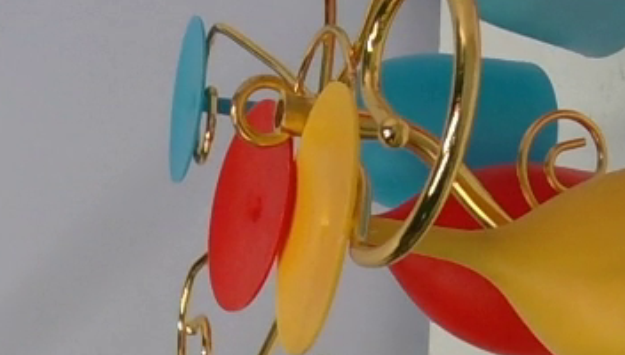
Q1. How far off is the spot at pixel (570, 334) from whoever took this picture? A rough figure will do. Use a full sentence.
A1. From the viewpoint of this photo, the spot at pixel (570, 334) is 21 cm away.

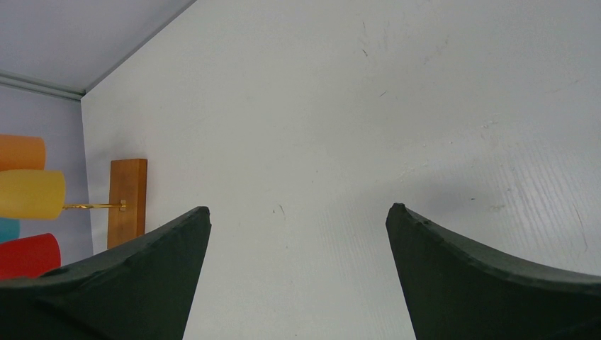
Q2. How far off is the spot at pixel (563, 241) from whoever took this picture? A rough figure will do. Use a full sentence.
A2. From the viewpoint of this photo, the spot at pixel (563, 241) is 31 cm away.

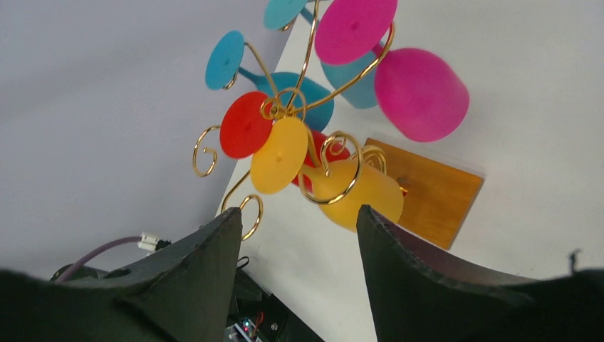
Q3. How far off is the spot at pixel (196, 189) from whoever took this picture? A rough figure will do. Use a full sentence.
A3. From the viewpoint of this photo, the spot at pixel (196, 189) is 84 cm away.

